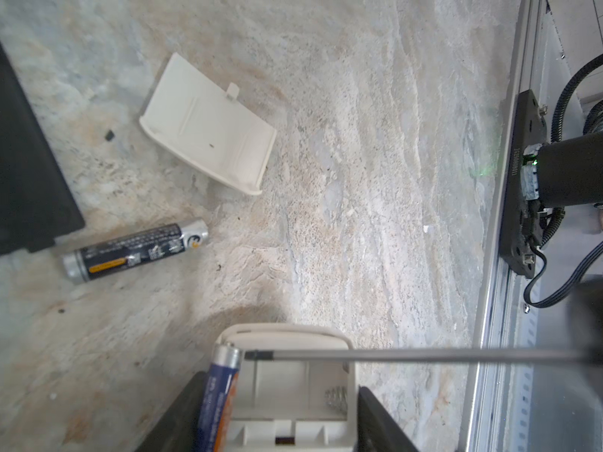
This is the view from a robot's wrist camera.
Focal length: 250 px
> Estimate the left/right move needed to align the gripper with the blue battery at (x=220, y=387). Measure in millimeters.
Left 15 mm.
